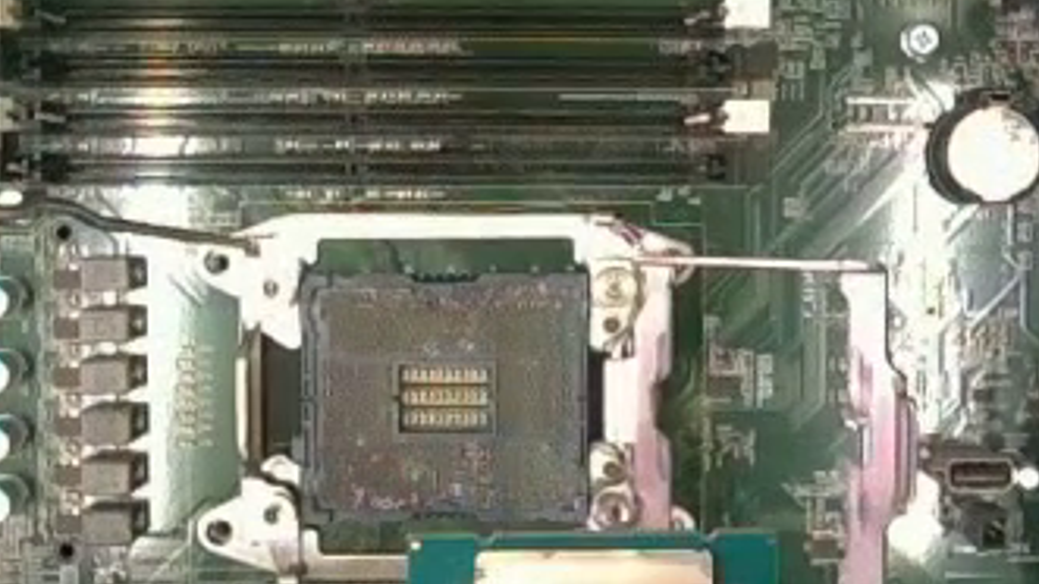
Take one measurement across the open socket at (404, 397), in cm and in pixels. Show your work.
Physical span ≈ 8.6 cm
Edges: (240, 397), (657, 397)
Span in pixels = 657 − 240 = 417 px
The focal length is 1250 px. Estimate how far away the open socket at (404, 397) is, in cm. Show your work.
Distance from the camera = focal length × physical span ÷ span in pixels = 1250 × 8.6 ÷ 417 = 25.8 cm
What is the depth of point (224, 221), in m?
0.259
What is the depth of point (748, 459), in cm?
26.3
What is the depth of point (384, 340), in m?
0.258
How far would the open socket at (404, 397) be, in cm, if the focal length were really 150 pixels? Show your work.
Distance from the camera = focal length × physical span ÷ span in pixels = 150 × 8.6 ÷ 417 = 3.1 cm
